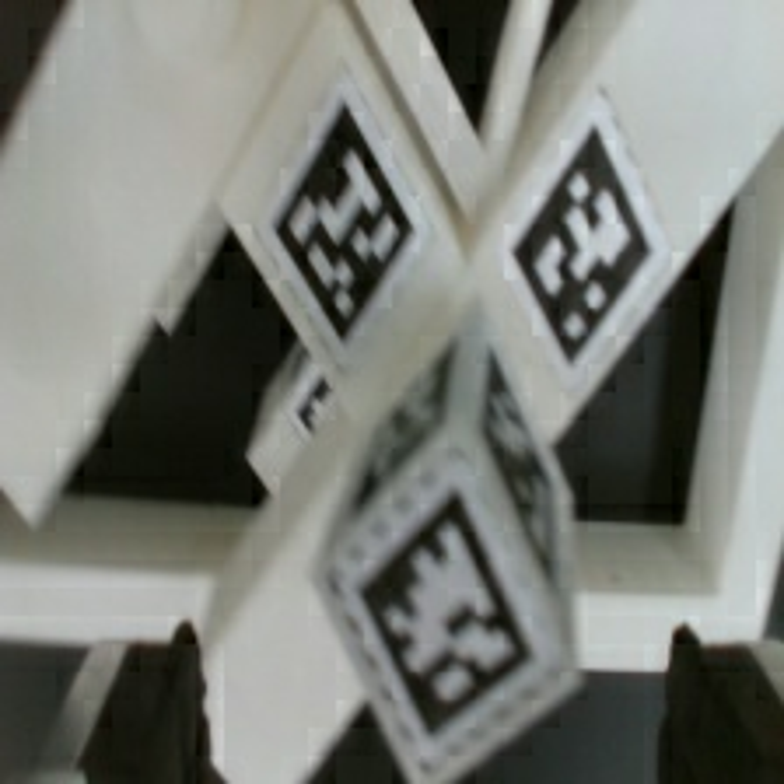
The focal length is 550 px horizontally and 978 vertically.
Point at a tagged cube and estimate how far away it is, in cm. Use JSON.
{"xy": [446, 568], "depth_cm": 8.7}
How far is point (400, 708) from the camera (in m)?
0.095
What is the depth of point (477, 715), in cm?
9.1
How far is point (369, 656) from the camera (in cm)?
9.3
